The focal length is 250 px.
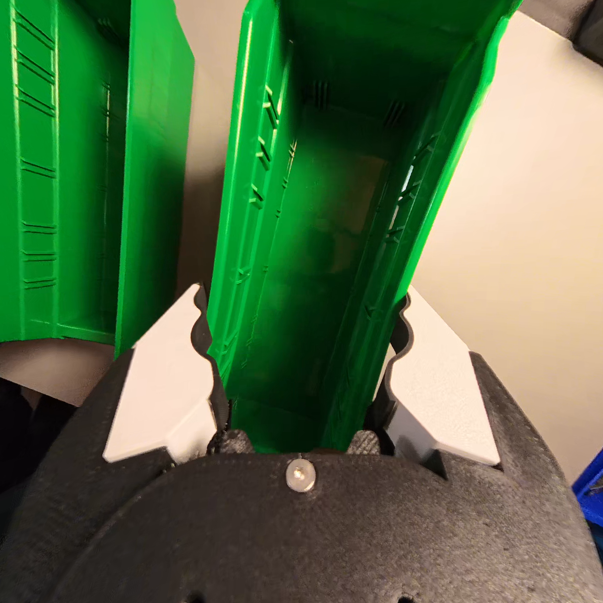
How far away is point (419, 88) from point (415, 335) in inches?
5.87

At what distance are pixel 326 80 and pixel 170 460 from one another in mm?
210

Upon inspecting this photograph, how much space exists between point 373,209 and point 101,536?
205 millimetres

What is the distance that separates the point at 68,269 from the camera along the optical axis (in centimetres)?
24.0

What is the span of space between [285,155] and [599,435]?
0.492 meters

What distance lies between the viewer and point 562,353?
29.7 cm

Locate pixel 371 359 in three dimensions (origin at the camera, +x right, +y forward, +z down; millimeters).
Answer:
(37, 133, 31)

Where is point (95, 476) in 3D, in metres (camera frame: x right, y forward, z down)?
(-0.043, 0.053, 0.037)

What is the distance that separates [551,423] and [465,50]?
16.09 inches

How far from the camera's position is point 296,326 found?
0.707 ft

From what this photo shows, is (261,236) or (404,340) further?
(261,236)

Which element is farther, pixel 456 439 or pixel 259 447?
pixel 259 447

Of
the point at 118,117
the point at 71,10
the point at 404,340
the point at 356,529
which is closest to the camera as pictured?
the point at 356,529

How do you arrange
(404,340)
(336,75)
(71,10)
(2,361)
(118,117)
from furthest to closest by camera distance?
(2,361) > (118,117) > (71,10) > (336,75) > (404,340)

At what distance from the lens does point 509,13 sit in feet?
0.321

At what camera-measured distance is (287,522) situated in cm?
4.4

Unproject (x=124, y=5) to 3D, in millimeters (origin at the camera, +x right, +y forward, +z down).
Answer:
(-138, 197, -230)

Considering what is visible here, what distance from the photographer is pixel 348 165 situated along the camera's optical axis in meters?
0.188

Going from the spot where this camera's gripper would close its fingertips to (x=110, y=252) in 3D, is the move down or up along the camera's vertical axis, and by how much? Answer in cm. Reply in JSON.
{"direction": "up", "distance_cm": 3.9}

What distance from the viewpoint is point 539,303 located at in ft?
0.937

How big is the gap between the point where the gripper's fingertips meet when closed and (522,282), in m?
0.278

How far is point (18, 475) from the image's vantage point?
398mm

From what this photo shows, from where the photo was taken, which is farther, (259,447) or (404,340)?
(259,447)

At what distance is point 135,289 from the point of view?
0.200 meters

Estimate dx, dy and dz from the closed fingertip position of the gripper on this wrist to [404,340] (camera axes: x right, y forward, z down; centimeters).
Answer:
(4.1, -5.6, 3.0)

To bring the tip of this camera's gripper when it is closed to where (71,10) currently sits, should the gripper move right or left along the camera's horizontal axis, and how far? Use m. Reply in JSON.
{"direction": "left", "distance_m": 0.182}

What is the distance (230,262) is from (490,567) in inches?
5.01
